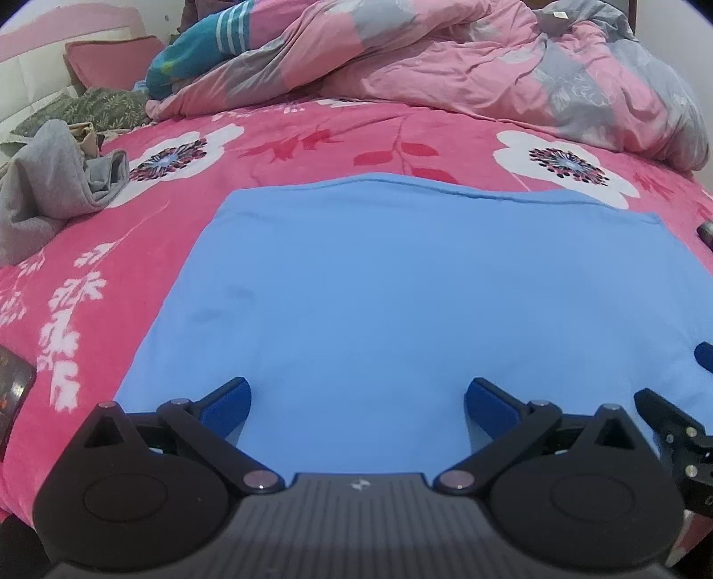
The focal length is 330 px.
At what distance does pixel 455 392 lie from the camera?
143 millimetres

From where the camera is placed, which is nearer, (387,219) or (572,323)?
(572,323)

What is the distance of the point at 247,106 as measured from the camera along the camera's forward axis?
0.58 m

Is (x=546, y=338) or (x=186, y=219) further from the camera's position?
(x=186, y=219)

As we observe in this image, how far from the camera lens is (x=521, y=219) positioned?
0.25m

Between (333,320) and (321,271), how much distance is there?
4.0 cm

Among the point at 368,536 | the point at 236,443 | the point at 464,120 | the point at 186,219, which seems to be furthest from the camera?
the point at 464,120

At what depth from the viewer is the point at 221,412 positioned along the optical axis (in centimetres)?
11.0

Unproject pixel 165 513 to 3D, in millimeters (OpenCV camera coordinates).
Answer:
(-35, 38, 44)

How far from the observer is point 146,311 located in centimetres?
18.2

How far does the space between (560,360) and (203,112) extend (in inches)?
30.10

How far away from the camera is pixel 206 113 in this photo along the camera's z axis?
0.58m

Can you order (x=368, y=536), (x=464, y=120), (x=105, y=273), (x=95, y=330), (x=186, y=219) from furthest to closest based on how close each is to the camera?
1. (x=464, y=120)
2. (x=186, y=219)
3. (x=105, y=273)
4. (x=95, y=330)
5. (x=368, y=536)

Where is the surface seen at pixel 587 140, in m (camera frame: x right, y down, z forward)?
(0.430, -0.311, 0.460)

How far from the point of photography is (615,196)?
0.32 meters

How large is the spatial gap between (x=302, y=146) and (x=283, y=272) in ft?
0.90

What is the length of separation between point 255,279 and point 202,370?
2.67 inches

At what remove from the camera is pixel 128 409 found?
13.1 cm

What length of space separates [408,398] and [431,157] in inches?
12.53

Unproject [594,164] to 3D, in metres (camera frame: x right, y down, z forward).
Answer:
(0.380, -0.228, 0.402)

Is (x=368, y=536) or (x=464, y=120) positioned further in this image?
(x=464, y=120)

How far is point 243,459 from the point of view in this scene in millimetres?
67

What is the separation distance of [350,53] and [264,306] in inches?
24.09
